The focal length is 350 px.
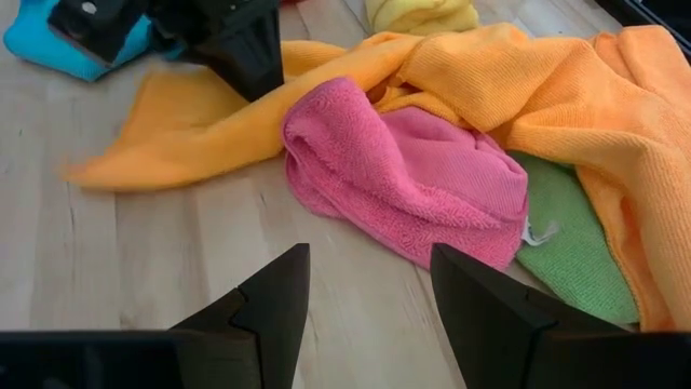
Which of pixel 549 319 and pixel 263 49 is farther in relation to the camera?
pixel 263 49

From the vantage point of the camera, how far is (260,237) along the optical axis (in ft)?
0.775

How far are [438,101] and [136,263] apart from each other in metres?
0.235

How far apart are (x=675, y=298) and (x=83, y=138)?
1.344 ft

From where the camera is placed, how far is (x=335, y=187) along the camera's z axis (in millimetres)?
246

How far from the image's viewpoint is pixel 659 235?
211 mm

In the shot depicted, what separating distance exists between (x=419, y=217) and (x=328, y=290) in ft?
0.249

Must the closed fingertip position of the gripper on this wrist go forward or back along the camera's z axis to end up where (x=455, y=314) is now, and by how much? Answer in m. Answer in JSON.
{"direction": "back", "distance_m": 0.020}

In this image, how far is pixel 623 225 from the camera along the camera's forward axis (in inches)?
9.24

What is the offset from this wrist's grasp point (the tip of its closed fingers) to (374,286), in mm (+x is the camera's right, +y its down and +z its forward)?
(9, 40, 118)

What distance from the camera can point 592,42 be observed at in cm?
38.2

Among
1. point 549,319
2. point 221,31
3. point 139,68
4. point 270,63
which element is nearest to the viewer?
point 549,319

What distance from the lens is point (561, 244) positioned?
238 millimetres

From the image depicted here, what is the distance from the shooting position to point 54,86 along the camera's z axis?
280 millimetres

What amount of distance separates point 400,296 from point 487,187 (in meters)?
0.092

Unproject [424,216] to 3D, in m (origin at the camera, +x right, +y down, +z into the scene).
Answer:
(0.052, 0.013, 0.229)

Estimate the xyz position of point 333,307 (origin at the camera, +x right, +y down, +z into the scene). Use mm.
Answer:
(-7, 69, 218)

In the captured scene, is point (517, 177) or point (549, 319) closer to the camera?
point (549, 319)

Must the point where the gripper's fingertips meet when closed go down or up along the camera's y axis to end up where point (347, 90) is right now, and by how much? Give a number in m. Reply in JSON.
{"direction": "up", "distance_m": 0.087}

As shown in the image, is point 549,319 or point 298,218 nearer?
point 549,319

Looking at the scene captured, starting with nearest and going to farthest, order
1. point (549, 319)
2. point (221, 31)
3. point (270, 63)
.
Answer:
point (549, 319), point (221, 31), point (270, 63)

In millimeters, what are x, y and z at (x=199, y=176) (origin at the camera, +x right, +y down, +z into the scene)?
(-104, -14, 251)

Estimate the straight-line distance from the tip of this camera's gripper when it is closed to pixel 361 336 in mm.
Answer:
121

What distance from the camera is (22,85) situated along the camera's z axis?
0.909ft

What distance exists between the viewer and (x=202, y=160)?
0.816 ft

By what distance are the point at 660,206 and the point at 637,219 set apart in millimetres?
20

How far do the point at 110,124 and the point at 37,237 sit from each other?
0.095 metres
